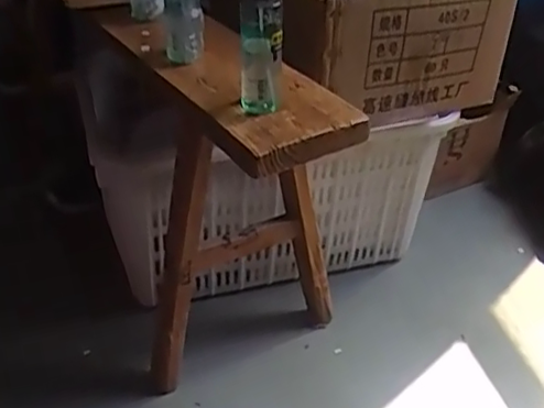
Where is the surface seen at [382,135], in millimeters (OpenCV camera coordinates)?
(191, -118, 1170)

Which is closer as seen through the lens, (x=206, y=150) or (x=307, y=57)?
(x=206, y=150)

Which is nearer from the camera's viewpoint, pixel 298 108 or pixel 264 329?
pixel 298 108

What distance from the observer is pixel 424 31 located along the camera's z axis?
1055mm

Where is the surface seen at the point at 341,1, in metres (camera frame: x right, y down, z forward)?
(0.102, -0.297, 0.987)

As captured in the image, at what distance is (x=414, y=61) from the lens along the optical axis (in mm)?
1085

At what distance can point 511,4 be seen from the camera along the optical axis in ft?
3.615

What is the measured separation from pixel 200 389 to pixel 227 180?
0.348 m

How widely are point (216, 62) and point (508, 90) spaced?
796 millimetres

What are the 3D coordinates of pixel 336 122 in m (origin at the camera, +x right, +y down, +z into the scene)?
(0.079, -0.099, 0.826)

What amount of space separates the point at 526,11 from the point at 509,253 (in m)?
0.571

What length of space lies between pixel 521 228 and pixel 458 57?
586 mm

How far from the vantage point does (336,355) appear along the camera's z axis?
119.3cm

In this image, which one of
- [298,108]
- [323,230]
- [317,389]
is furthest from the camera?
[323,230]

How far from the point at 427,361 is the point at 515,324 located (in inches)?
8.43

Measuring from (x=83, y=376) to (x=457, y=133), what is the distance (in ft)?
3.087

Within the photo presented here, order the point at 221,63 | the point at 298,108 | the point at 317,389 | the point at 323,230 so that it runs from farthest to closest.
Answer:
the point at 323,230 → the point at 317,389 → the point at 221,63 → the point at 298,108

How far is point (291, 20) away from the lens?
994mm

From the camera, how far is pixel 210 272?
1250mm

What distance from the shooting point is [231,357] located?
46.81 inches

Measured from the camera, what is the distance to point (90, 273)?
58.76 inches

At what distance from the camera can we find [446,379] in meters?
1.154

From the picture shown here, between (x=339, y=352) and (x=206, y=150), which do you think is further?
(x=339, y=352)
